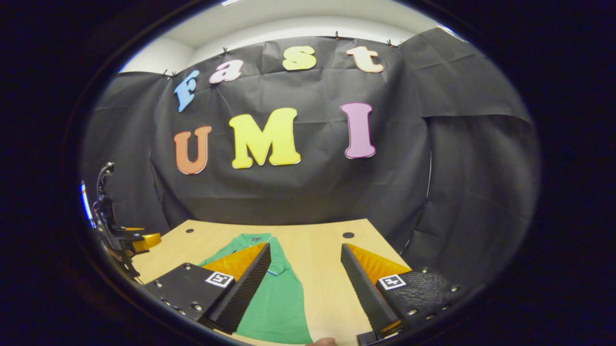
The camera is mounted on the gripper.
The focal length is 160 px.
### Calculate the distance from point 398,90 to point 250,202. (in cm) No need to be exact. Number only.
108

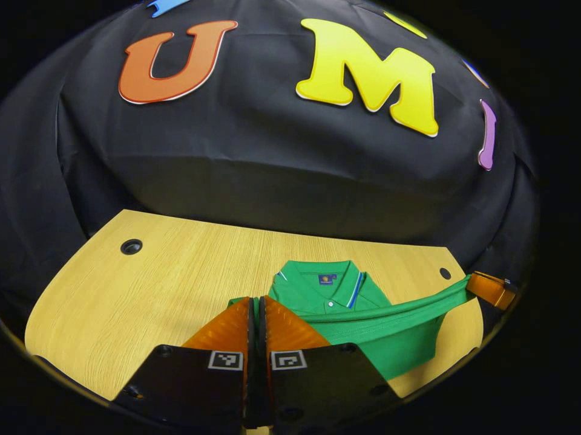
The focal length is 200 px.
### Calculate the distance from the wooden table at pixel 162,284 to point 212,185. (in cm) No need to be exact. Number only.
25

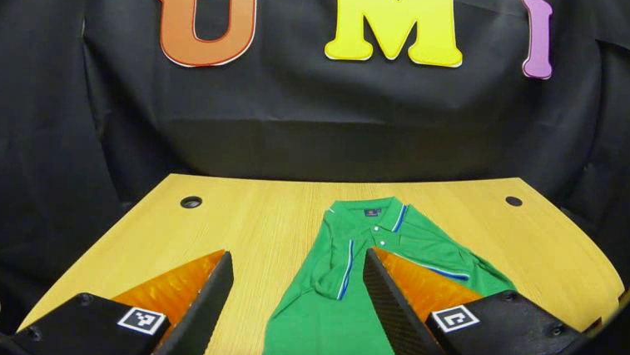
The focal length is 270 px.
### Calculate the distance from the green polo shirt at pixel 327,342 to the wooden table at pixel 235,217. (in cm) No need to be exact. Number only.
34

